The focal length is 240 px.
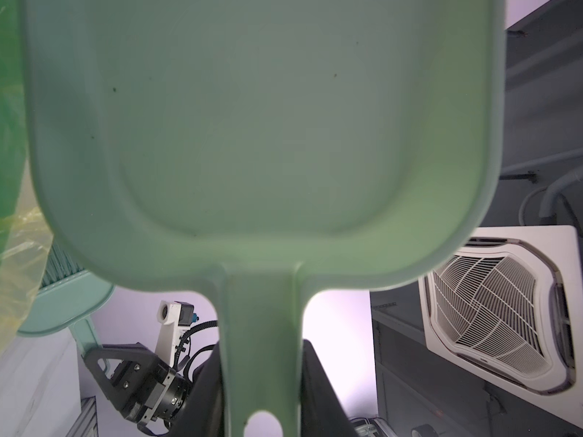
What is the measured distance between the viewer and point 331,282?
0.074 meters

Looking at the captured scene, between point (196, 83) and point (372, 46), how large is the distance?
63 mm

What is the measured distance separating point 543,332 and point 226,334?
64.44 inches

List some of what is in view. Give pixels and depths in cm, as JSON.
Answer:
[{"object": "white ceiling air-conditioning vent", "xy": [497, 310], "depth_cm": 136.4}]

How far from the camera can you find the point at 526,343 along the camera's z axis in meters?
1.264

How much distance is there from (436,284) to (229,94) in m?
1.891

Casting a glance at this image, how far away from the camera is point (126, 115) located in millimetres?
87

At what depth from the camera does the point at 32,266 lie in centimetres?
10.9

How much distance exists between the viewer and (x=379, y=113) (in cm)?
9.2

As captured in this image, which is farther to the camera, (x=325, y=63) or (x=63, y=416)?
(x=63, y=416)

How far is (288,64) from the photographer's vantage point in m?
0.087

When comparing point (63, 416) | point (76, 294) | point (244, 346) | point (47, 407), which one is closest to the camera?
point (244, 346)

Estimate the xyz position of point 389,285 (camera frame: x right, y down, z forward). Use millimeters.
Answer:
(28, 18, 74)

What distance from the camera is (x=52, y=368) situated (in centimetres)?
49.7

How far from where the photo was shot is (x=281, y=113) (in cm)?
9.0

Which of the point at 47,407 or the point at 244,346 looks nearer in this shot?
the point at 244,346

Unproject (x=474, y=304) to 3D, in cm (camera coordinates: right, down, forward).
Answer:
(98.7, 43.9, 146.7)

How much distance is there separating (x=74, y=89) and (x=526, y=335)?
172.8 cm
